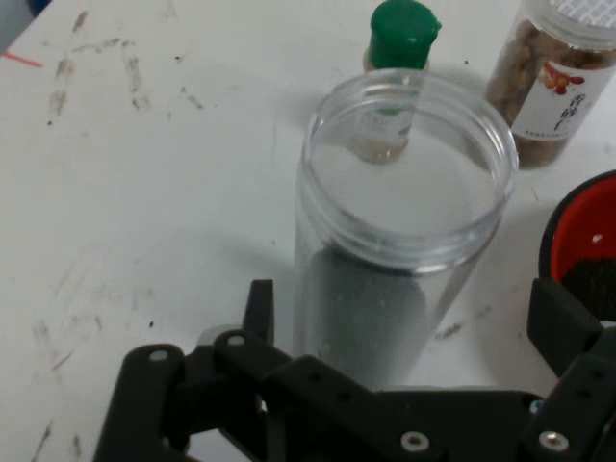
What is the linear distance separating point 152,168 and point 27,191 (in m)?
0.076

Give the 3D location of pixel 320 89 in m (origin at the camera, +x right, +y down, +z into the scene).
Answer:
(0.008, -0.100, 0.416)

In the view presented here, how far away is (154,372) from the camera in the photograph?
0.123 m

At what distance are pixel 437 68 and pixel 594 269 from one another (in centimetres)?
18.5

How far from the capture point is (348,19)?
0.456 meters

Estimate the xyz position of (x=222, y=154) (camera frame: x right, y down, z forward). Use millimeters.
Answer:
(-57, -50, 383)

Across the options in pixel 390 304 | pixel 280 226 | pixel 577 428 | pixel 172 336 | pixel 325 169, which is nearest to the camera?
pixel 577 428

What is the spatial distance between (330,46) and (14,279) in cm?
26.9

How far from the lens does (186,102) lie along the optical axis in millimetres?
405

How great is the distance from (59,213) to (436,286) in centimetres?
26.1

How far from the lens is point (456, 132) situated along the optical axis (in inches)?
6.64

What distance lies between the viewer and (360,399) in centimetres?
10.5

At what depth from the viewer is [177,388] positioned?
12.5 centimetres

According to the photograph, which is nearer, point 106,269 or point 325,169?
point 325,169

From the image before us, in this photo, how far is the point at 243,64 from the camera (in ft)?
1.401

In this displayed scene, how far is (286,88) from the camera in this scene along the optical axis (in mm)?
416

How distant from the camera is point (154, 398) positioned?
0.373 ft

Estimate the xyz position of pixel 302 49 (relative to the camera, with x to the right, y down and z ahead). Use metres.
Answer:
(-0.005, -0.135, 0.437)

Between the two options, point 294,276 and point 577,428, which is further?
point 294,276

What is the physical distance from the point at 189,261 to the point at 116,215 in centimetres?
5.6

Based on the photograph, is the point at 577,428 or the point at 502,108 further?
the point at 502,108

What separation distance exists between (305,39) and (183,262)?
0.671 feet

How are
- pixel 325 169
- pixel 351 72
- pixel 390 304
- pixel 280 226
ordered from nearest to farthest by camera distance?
pixel 325 169
pixel 390 304
pixel 280 226
pixel 351 72
